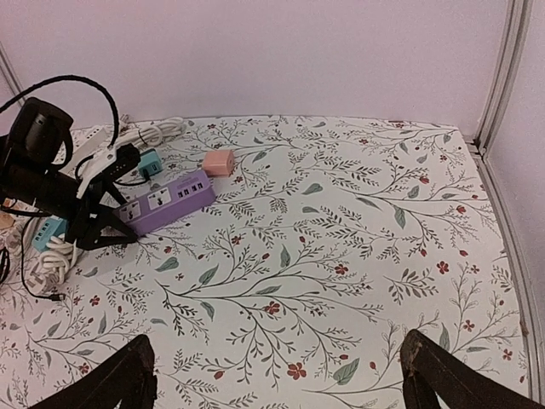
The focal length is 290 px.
the depth at the teal plug @ column 149, row 162 in inches?
Approximately 18.6 inches.

How far back from the lens is the spot at column 54, row 244 in inches?
Approximately 14.6 inches.

dist the teal plug @ column 149, row 162 to the spot at column 190, row 352 in inches?
Approximately 12.9 inches.

